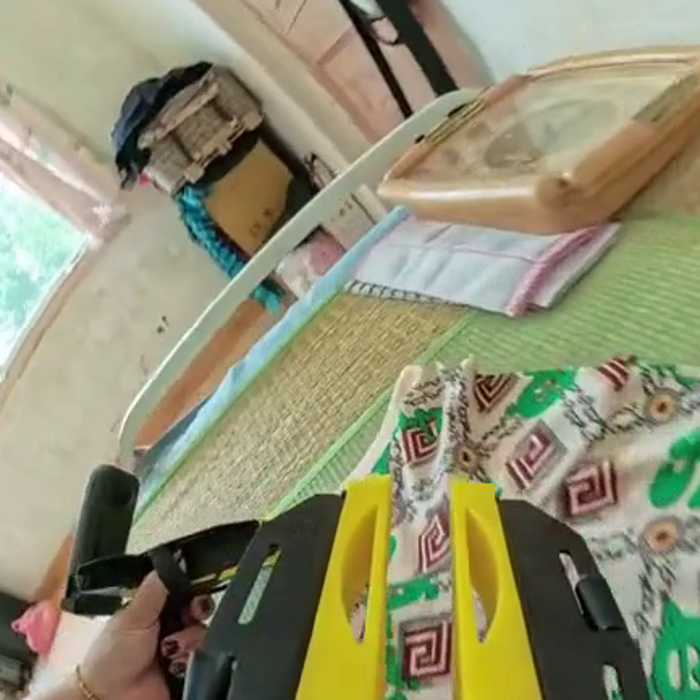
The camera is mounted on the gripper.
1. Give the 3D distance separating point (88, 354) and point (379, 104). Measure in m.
2.40 m
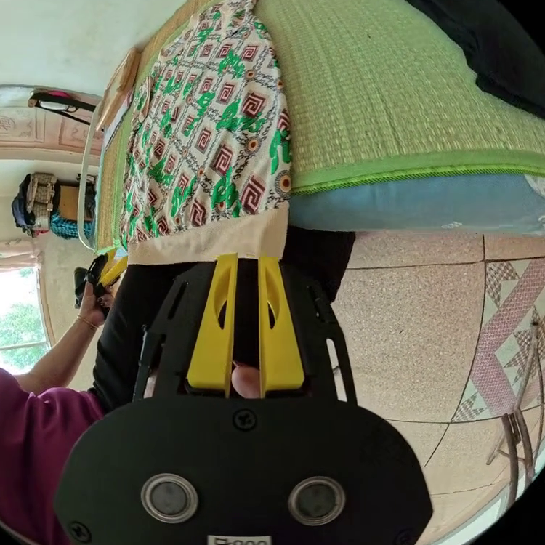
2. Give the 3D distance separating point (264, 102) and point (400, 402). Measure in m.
0.95 m
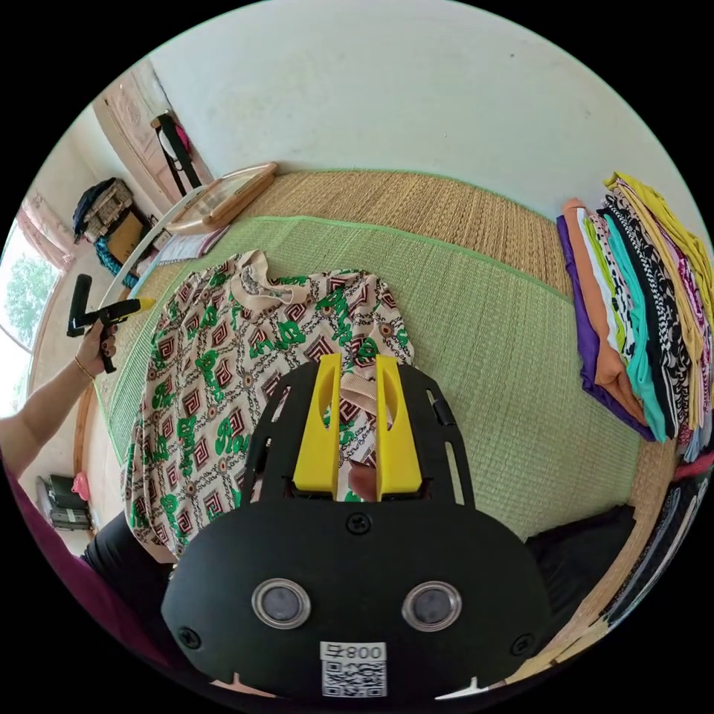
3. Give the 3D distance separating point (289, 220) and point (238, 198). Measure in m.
0.24 m
